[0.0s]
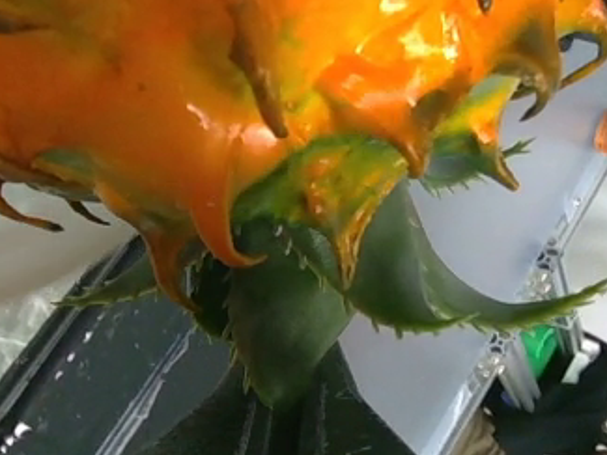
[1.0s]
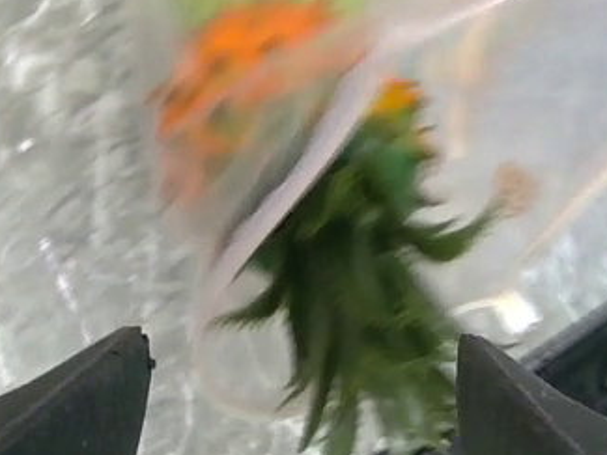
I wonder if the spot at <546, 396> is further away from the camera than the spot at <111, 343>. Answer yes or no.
No

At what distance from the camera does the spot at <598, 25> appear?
0.528 m

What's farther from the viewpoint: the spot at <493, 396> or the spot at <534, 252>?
The spot at <534, 252>

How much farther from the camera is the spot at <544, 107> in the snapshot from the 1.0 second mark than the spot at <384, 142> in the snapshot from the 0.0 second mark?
0.417 m

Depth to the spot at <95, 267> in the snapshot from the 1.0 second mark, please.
0.372 m

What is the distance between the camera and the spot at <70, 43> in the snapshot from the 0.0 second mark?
0.085 m

